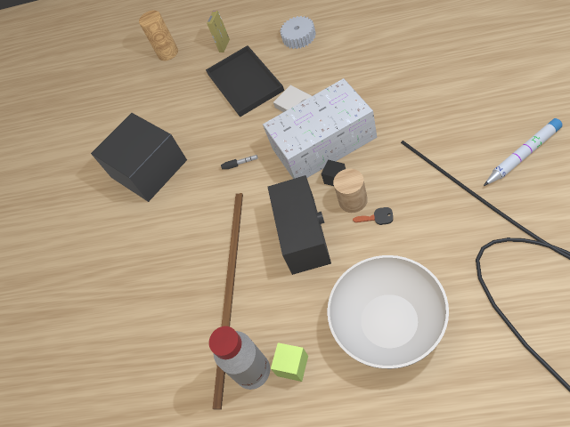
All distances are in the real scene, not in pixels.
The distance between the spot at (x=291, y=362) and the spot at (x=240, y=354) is 69 mm.
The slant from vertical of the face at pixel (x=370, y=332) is 90 degrees.
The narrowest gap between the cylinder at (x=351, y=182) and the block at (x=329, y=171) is 8 mm.
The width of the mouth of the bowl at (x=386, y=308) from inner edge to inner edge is 122 mm.
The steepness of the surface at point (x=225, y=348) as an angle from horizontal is 1 degree.
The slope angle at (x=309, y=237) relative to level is 0 degrees.
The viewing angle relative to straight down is 34 degrees.
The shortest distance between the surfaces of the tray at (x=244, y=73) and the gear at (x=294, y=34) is 49 mm.
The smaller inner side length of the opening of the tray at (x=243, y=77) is 73 mm.
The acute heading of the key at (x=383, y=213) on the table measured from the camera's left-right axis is 1 degree.
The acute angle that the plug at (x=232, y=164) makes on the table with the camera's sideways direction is 11 degrees.
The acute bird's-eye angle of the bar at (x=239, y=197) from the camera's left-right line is 87 degrees.
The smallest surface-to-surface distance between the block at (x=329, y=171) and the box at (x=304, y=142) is 8 mm.
